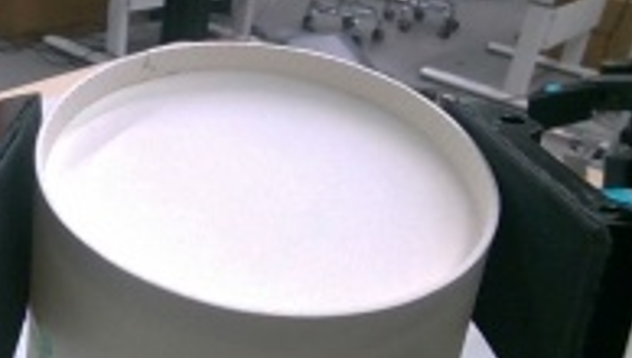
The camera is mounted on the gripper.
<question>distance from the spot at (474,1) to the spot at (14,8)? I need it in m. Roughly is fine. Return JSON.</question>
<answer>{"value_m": 3.1}</answer>
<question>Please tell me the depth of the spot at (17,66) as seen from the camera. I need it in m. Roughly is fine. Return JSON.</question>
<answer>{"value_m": 2.2}</answer>
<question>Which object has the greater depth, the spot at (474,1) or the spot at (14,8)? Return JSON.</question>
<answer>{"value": "spot at (474,1)"}</answer>
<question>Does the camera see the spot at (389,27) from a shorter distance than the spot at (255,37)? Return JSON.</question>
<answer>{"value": false}</answer>
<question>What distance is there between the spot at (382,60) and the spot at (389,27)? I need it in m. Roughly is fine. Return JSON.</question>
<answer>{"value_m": 0.6}</answer>
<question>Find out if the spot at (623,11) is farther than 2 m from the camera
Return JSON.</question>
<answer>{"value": true}</answer>
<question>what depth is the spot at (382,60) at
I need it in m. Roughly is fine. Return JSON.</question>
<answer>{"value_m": 3.1}</answer>
